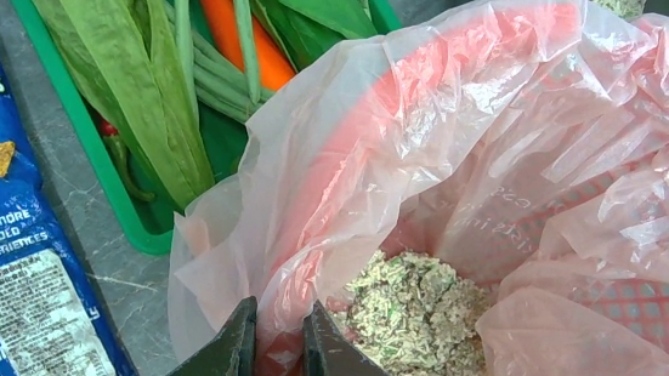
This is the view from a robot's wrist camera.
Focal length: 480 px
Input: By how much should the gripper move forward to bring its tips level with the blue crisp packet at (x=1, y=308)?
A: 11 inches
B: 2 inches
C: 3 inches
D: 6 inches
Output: C
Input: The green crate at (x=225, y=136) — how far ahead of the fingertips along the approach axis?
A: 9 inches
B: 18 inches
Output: A
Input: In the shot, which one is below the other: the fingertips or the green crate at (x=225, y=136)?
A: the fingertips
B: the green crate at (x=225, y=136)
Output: A
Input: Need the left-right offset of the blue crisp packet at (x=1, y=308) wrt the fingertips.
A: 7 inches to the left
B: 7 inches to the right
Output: A
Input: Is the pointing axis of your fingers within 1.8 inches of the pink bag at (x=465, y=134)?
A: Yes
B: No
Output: B
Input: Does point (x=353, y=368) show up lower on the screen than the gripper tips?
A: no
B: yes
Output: B
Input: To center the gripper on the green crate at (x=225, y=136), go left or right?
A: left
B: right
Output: A
